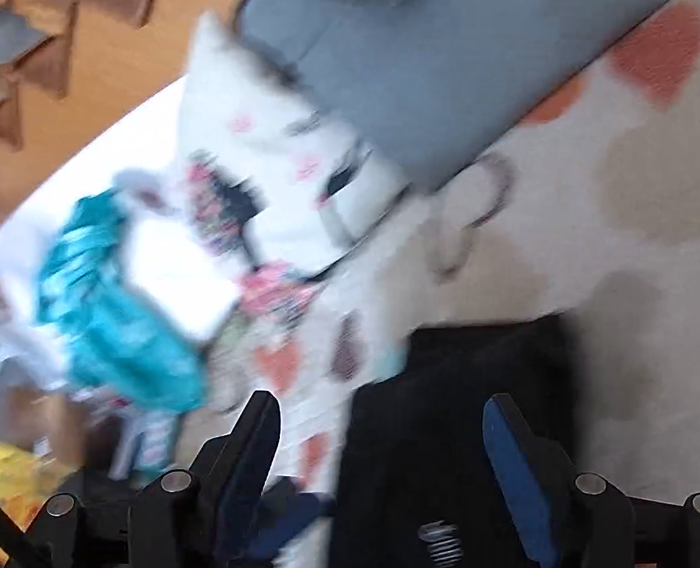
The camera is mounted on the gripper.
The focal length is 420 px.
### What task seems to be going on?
The gripper seems to be reaching for a folded black cloth, perhaps to fold or move it.

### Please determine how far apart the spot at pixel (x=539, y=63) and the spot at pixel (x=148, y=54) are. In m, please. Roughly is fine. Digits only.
0.62

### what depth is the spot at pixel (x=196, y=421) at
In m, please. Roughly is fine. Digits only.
0.73

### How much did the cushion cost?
Can't tell from the photo.

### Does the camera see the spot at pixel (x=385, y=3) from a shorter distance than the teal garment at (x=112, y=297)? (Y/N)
Y

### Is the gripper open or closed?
It's open.

